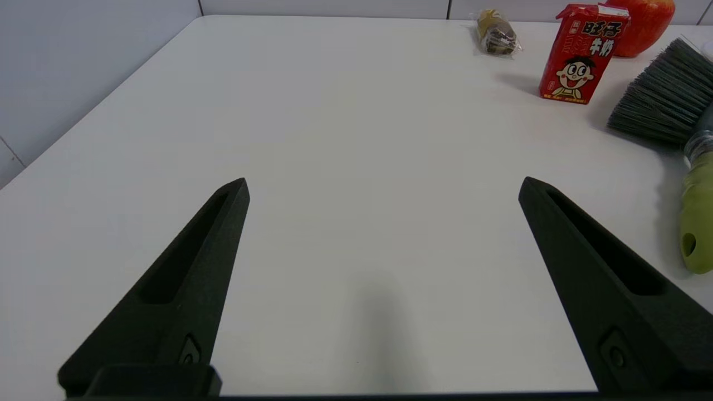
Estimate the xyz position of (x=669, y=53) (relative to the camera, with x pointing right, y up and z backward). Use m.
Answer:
(0.269, 0.133, -0.311)

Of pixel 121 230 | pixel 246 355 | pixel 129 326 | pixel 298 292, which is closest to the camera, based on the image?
pixel 129 326

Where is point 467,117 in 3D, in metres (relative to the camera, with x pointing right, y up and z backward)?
(0.106, 0.088, -0.361)

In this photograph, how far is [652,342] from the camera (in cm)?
6.5

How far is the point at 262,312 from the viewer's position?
20.3cm

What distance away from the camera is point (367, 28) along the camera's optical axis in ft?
1.820

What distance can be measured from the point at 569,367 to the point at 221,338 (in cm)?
18.2

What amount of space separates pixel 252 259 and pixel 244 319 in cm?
4.2

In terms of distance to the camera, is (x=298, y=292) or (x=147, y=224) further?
(x=147, y=224)

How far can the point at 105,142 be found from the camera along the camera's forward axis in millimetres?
325

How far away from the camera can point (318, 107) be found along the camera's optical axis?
37.4 cm

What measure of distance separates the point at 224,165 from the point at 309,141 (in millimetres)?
77

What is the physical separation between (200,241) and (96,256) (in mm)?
193

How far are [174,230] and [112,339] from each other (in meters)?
0.202

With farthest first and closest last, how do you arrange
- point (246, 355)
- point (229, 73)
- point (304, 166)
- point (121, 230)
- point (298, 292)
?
point (229, 73)
point (304, 166)
point (121, 230)
point (298, 292)
point (246, 355)

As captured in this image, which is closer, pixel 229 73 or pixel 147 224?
pixel 147 224

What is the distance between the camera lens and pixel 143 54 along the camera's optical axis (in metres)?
0.459

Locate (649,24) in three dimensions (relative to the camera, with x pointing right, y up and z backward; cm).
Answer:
(35.4, 22.3, -43.9)

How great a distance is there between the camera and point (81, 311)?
0.201 metres

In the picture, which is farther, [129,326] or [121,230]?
[121,230]

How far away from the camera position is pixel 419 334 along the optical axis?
194mm

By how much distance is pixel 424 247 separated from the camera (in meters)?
0.239

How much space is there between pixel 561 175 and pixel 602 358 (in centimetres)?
24.9
